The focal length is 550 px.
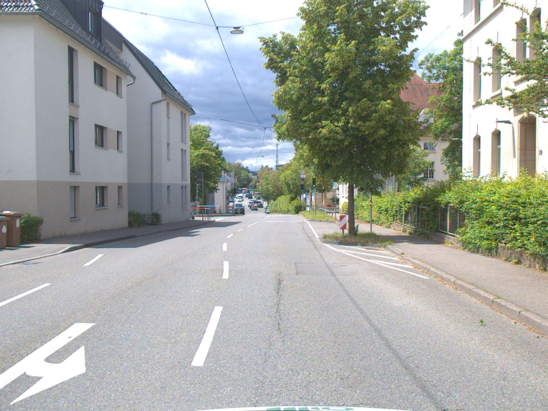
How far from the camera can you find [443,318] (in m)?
7.40

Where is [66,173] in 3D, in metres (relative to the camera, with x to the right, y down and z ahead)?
(-8.61, -1.26, 23.10)

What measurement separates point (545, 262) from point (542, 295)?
10.2 ft

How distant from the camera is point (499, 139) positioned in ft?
84.1

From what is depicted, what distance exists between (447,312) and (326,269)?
5130 millimetres

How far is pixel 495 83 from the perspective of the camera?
25771 mm

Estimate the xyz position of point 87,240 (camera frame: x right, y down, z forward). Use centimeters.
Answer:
(-692, 123, 2068)

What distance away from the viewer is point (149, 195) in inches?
1481

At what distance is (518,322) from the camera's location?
7138 millimetres

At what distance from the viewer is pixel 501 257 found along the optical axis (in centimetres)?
1334

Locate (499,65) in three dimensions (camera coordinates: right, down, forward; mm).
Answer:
(3887, -2294, 9483)

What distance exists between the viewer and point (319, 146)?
20.6m

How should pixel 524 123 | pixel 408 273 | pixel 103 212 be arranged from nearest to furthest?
pixel 408 273 < pixel 524 123 < pixel 103 212

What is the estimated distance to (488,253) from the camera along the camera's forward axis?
14299 mm

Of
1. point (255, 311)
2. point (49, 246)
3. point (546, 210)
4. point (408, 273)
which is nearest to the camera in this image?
point (255, 311)

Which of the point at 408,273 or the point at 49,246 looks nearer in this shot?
the point at 408,273

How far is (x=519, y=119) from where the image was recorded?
72.1 ft

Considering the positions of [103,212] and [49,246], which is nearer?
[49,246]

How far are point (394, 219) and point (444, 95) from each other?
29.8 meters

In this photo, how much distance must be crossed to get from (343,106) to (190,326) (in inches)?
573

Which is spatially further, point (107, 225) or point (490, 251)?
point (107, 225)

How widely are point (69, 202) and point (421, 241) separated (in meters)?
14.4

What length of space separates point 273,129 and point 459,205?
8.07 meters
